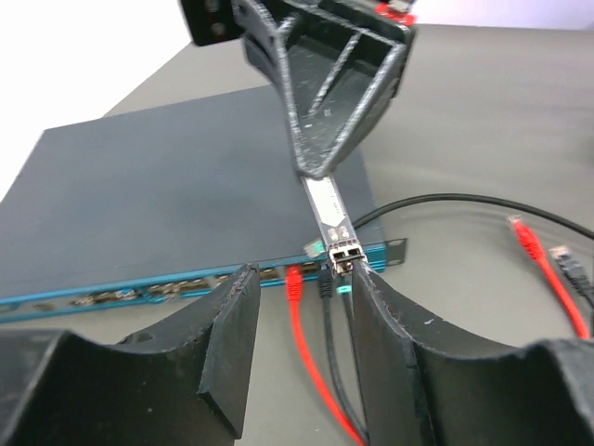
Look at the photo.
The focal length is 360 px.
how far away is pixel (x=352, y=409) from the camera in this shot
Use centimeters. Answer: 26.8 cm
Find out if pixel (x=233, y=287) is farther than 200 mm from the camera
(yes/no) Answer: No
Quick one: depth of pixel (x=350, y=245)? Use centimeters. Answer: 16.1 cm
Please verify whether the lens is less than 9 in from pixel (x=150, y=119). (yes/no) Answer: No
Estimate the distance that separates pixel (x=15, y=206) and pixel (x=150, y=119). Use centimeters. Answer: 19.8 cm
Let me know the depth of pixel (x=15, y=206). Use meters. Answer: 0.435 m
